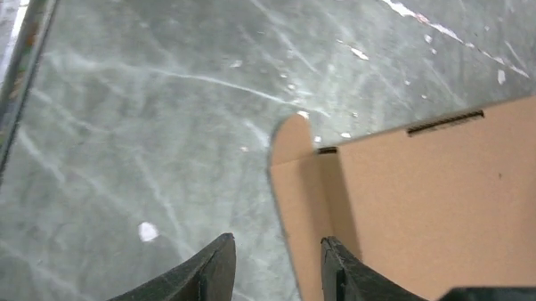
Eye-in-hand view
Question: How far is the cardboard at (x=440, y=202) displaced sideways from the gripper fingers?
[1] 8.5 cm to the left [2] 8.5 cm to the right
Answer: 2

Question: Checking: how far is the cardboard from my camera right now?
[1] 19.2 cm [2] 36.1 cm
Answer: 1

